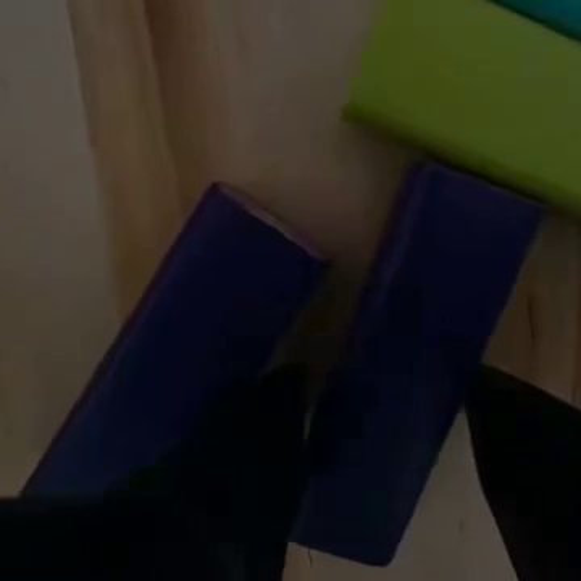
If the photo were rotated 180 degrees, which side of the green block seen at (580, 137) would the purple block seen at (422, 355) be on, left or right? right
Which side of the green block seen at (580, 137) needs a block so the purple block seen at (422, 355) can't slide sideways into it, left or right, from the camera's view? left
